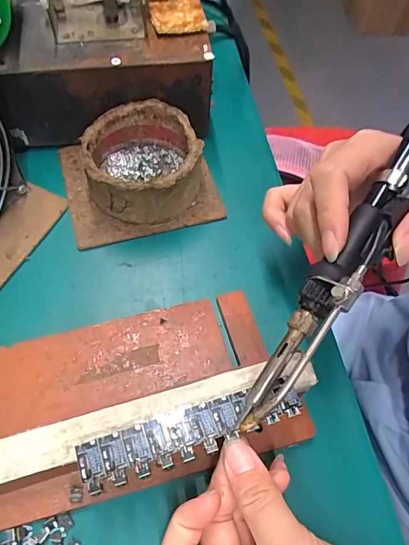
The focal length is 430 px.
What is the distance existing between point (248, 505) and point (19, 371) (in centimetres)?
15.1

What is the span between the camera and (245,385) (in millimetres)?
217

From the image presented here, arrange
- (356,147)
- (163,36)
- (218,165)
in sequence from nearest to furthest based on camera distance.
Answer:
(356,147), (163,36), (218,165)

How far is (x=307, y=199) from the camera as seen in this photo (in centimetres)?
23.4

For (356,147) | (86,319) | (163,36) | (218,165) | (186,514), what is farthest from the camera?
(218,165)

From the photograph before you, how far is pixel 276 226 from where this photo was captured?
26.2 cm

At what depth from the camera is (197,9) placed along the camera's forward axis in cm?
33.1

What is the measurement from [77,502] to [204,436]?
7.7 centimetres

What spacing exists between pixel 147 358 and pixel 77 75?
19.9 cm

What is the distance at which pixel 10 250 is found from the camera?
29.6 centimetres

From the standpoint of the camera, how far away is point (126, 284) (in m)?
0.29

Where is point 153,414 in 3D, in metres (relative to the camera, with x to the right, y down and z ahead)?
(-0.026, 0.070, 0.207)

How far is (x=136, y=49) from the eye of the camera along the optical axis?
308 mm

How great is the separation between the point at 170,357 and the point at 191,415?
2.17 inches

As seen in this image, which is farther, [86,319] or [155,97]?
[155,97]

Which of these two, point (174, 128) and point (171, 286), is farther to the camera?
point (174, 128)

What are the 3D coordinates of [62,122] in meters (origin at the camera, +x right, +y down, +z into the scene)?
(-0.109, -0.113, 0.331)

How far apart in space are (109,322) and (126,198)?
0.273ft

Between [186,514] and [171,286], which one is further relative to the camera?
[171,286]

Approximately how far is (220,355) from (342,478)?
9.7cm

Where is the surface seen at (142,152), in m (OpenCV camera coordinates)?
(-0.051, -0.094, 0.348)

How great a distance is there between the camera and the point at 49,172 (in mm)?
354

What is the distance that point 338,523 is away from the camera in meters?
0.22
